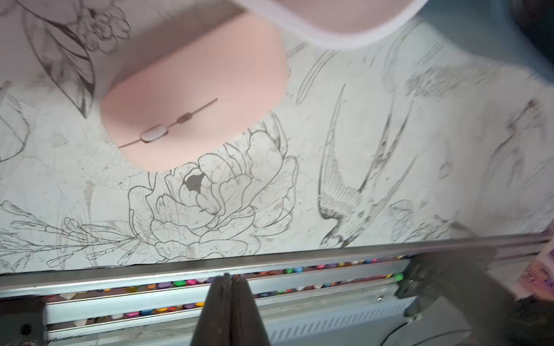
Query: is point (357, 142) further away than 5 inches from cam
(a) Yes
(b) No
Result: a
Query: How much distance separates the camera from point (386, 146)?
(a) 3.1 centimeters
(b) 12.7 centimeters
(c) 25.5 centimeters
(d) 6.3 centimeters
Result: c
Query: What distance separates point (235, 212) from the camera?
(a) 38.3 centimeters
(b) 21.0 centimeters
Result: b
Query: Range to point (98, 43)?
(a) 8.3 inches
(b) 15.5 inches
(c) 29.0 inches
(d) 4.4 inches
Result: d
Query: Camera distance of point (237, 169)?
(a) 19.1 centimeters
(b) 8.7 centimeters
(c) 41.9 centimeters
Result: a
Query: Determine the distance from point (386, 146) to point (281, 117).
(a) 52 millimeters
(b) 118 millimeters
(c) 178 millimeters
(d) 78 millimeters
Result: b
